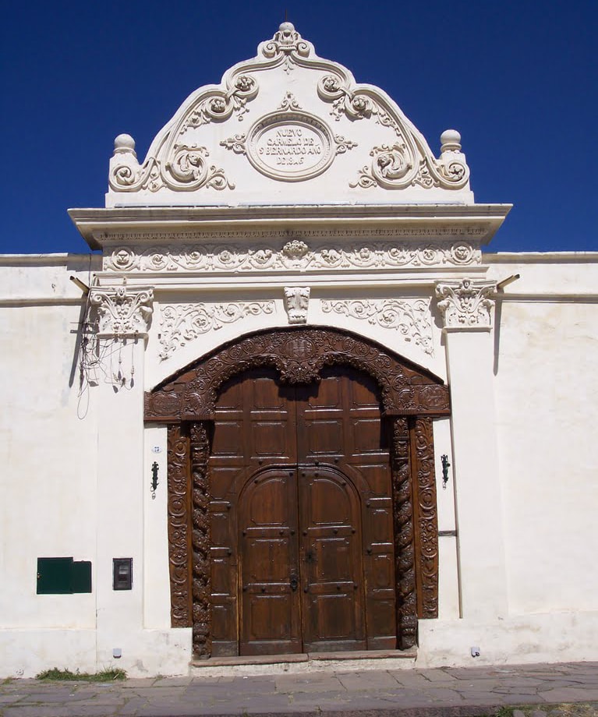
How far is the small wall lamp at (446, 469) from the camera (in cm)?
808.6
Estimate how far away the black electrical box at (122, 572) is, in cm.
766.4
